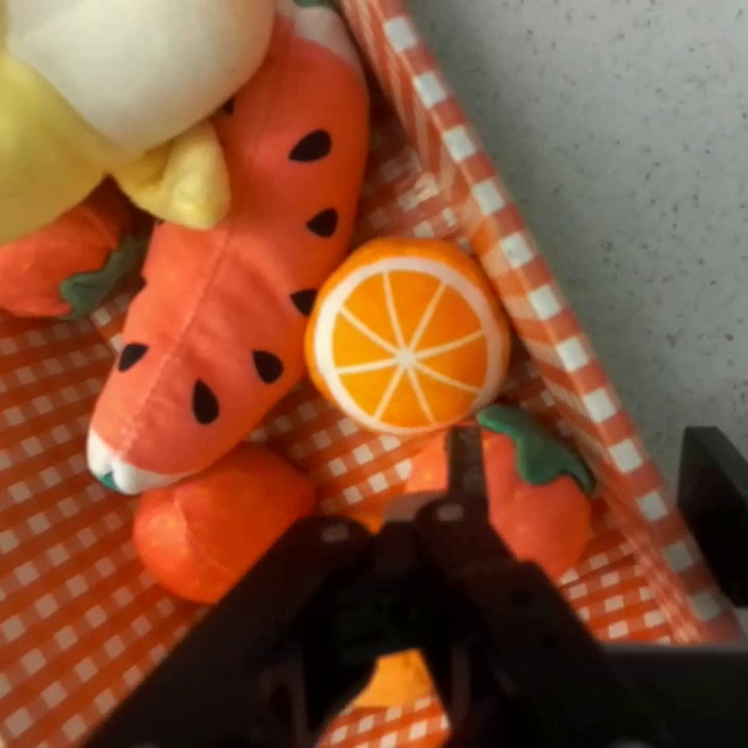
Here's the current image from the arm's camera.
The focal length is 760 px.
Query: If the image were rotated by four quarter turns, would the toy watermelon sit on the right or left? Answer in JSON.
Result: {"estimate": "left"}
Query: Would rotating the camera to the left push the toy watermelon further from the centre of view? Answer in JSON.
Result: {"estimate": "no"}
